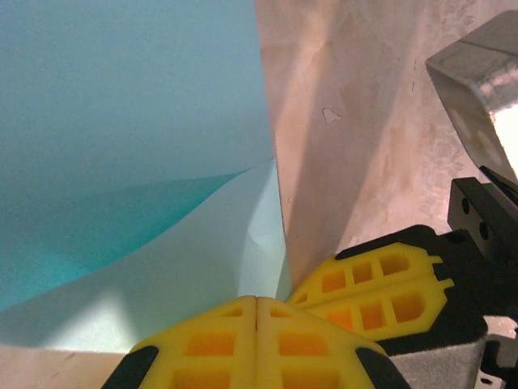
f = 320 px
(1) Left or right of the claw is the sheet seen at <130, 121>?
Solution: Left.
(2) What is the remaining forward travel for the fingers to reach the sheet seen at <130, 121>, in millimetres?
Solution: Around 6 mm.
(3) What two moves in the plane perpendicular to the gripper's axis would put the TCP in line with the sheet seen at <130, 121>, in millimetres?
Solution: 30 mm left, then 55 mm up.
